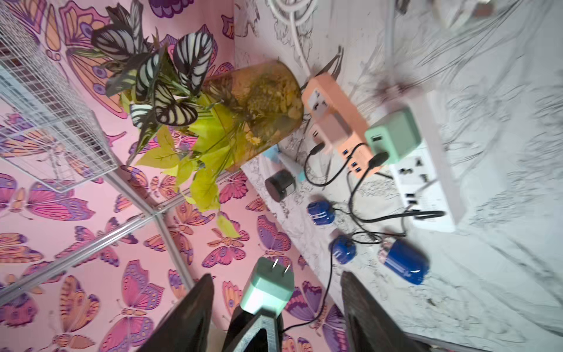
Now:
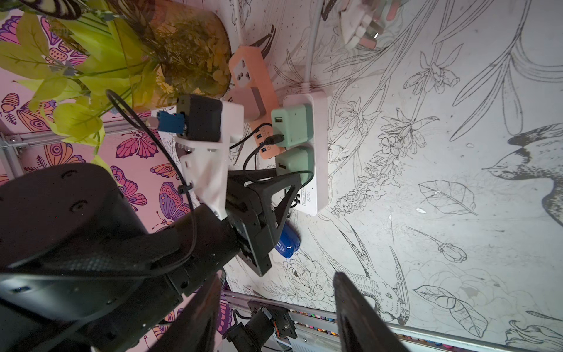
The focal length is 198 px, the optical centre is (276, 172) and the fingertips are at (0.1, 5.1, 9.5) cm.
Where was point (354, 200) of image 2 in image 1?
[510, 205]
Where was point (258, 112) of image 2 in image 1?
[344, 133]
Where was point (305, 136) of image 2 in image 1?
[413, 144]
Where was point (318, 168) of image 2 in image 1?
[439, 175]
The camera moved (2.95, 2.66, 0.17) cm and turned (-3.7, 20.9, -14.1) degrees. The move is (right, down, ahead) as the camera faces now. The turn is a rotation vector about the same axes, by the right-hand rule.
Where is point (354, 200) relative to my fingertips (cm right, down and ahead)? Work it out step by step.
Same point in image 1: (510, 205)
Lens distortion: small
Without the rotation = (510, 205) rotated by (3.7, -20.9, 14.1) degrees = (375, 219)
Disparity in x = 375 - 354 = 21 px
Pixels from centre = 375 - 276 = 99 px
Depth = (focal length × move right - pixels from centre × move ahead) / disparity = (198 × 2.95 - 99 × 0.17) / 21 = (584.1 - 16.83) / 21 = 567.27 / 21 = 27.0 cm
Right of the camera ≈ 10.7 cm
Down from the camera ≈ 3.6 cm
From the fingertips = (right, down, depth) - fingertips = (10.7, 3.6, 27.0) - (0.1, 5.1, 9.5) = (10.6, -1.5, 17.5) cm
Between the fingers? no
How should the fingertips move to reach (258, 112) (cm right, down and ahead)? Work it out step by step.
Same point in image 1: (344, 133)
Lens distortion: small
Without the rotation = (344, 133) rotated by (3.7, -20.9, 14.1) degrees = (279, 131)
Disparity in x = 279 - 258 = 21 px
Pixels from centre = 279 - 276 = 3 px
Depth = (focal length × move right - pixels from centre × move ahead) / disparity = (198 × 2.95 - 3 × 0.17) / 21 = (584.1 - 0.51) / 21 = 583.59 / 21 = 27.8 cm
Right of the camera ≈ -2.5 cm
Down from the camera ≈ -7.9 cm
From the fingertips = (right, down, depth) - fingertips = (-2.5, -7.9, 27.8) - (0.1, 5.1, 9.5) = (-2.6, -13.0, 18.3) cm
Between the fingers? no
